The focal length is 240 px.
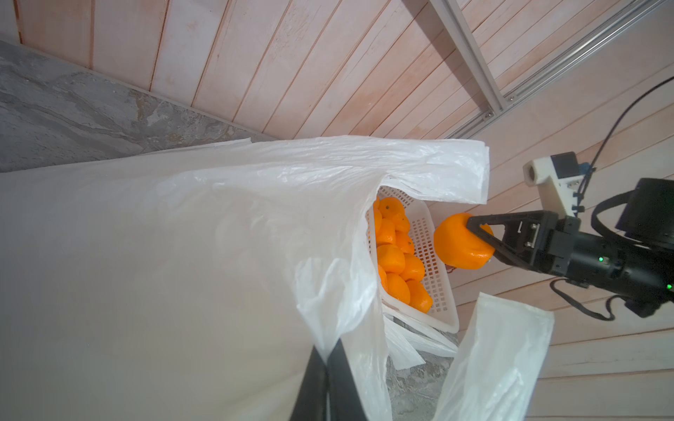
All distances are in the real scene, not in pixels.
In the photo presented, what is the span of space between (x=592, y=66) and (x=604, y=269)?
604 millimetres

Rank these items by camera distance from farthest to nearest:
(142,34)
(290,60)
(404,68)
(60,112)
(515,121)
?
(515,121) → (404,68) → (290,60) → (142,34) → (60,112)

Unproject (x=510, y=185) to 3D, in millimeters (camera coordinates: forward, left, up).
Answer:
(665, -508, 78)

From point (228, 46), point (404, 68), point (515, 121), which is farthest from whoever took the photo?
point (515, 121)

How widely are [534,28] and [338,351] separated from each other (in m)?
0.754

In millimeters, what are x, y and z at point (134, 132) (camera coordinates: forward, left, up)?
(332, 276, 109)

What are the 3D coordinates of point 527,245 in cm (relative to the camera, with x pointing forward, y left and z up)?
(27.9, -23.3, -3.3)

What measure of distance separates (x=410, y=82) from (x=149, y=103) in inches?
20.51

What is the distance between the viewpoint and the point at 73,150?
276mm

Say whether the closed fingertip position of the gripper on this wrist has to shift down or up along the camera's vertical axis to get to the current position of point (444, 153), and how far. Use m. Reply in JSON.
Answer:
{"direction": "up", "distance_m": 0.097}

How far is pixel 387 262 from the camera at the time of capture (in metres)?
0.491

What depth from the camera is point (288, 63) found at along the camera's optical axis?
17.15 inches

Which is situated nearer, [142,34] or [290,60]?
[142,34]

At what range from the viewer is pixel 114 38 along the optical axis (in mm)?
326

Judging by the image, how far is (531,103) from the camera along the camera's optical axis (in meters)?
0.645

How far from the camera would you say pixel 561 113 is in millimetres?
603

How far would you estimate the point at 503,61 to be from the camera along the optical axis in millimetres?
572

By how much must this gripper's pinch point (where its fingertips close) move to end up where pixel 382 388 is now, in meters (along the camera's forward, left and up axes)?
(0.021, -0.025, -0.030)

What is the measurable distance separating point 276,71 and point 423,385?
651mm

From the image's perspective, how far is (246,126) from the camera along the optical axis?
0.517 meters

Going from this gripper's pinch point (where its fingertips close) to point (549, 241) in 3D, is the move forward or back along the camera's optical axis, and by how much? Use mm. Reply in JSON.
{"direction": "forward", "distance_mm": 167}

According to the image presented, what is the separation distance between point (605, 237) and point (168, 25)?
618 mm

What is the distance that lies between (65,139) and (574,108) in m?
0.984

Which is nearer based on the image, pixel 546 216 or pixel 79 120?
pixel 546 216

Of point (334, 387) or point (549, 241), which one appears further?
point (549, 241)

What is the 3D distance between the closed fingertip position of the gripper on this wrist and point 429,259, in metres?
0.578

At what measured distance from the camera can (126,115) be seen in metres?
0.335
